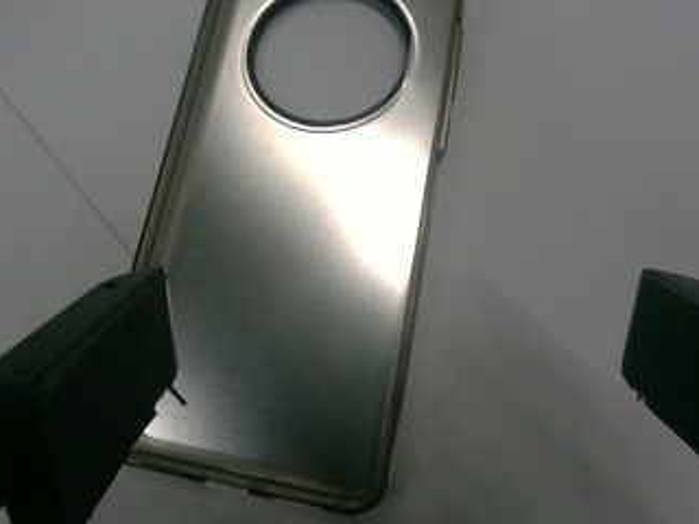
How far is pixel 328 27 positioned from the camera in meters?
0.157

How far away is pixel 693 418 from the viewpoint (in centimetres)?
7.3

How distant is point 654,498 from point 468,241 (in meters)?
0.079

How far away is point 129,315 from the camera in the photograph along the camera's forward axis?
75mm

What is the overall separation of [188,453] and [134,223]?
0.069 meters

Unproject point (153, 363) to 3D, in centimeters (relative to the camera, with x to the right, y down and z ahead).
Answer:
(-3.4, 1.8, 8.3)

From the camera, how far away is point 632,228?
13.2 centimetres

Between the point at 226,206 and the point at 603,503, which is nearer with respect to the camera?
the point at 603,503

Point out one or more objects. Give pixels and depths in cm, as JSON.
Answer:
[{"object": "case", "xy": [306, 263], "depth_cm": 13.8}]

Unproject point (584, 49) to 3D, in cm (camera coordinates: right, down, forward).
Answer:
(7.3, -6.7, 14.7)

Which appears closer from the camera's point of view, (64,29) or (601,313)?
(601,313)

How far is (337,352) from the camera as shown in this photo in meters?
0.131

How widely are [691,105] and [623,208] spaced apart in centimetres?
4.0

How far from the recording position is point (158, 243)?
14.3 cm

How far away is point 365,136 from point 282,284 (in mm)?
52

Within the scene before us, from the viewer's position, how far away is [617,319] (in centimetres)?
12.7

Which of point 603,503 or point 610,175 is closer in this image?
point 603,503

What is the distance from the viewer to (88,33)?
16.4 centimetres
